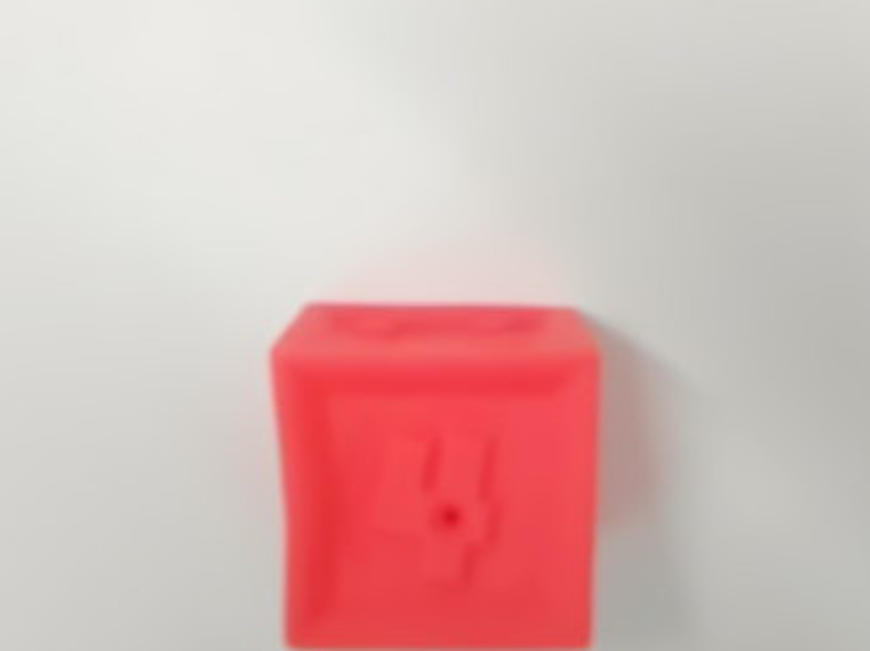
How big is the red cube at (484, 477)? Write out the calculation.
Actual span ≈ 5.3 cm
Endpoints: (285, 475), (596, 479)
Apparent span = √((596 − 285)² + (479 − 475)²) = 311 px
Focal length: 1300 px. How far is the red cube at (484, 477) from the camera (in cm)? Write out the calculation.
Depth = focal length × actual span ÷ apparent span = 1300 × 5.3 ÷ 311 = 22.2 cm
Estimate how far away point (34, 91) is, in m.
0.250
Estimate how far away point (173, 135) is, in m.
0.252
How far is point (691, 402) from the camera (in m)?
0.268
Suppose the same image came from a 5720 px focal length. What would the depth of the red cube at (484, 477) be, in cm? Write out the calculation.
Depth = focal length × actual span ÷ apparent span = 5720 × 5.3 ÷ 311 = 97.5 cm
